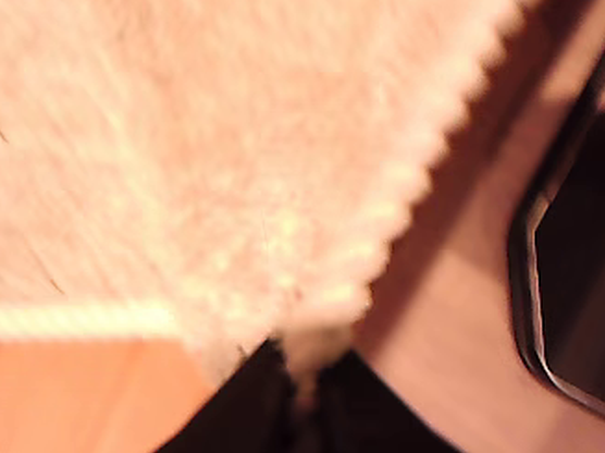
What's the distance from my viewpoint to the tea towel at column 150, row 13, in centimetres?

22.3 centimetres

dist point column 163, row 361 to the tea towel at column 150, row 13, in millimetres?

99 millimetres

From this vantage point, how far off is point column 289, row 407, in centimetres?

11.4 centimetres

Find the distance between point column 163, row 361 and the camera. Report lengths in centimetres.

24.3 centimetres

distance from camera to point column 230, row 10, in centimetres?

22.0 centimetres

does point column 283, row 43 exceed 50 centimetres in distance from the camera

No

